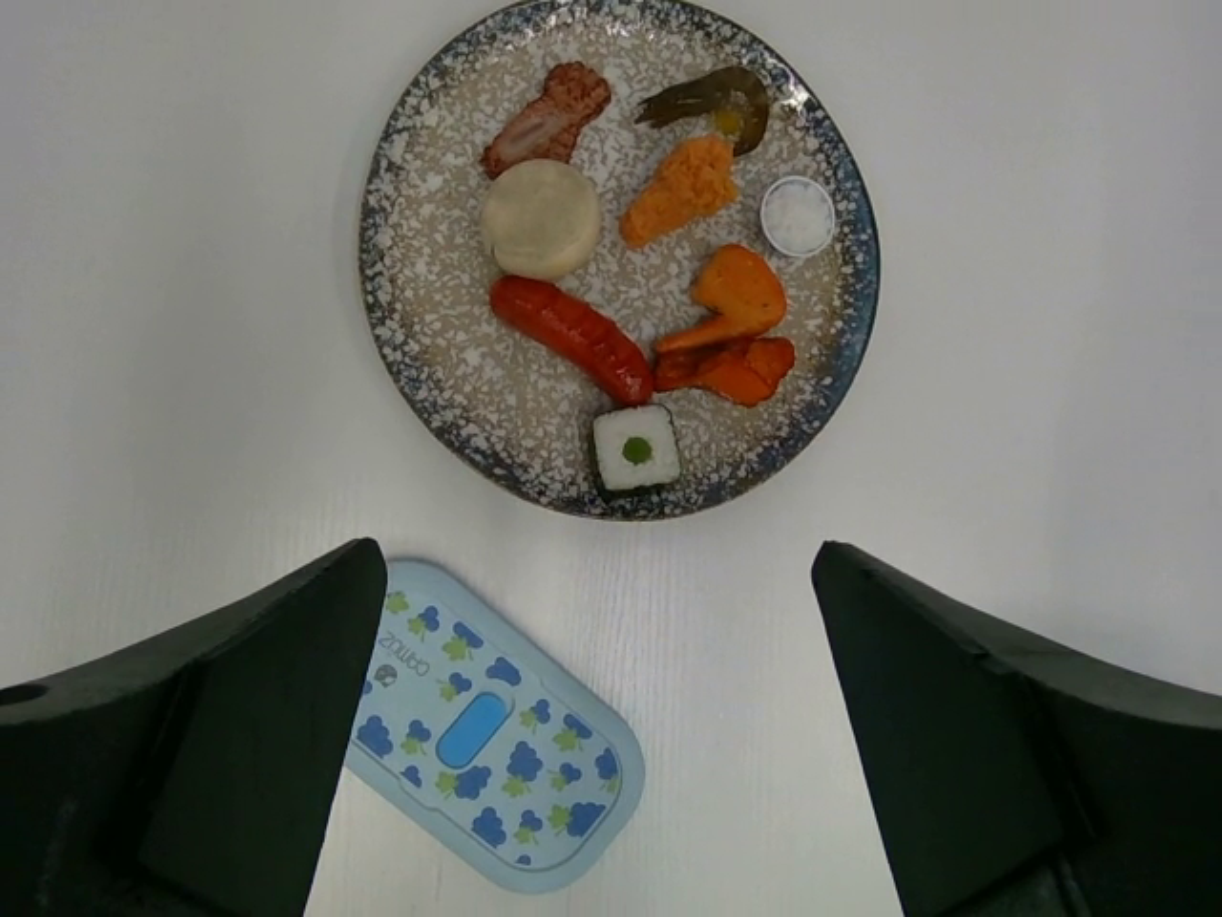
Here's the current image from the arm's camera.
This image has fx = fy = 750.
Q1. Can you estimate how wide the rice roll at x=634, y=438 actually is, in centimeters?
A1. roughly 4.0 centimeters

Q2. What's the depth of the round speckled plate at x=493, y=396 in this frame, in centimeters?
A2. Looks like 37.7 centimeters.

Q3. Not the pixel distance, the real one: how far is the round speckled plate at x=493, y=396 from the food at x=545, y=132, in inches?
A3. Best guess: 5.4 inches.

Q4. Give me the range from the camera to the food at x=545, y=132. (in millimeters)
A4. It's 377 millimeters away.

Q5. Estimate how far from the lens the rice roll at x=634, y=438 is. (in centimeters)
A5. 36.6 centimeters from the camera.

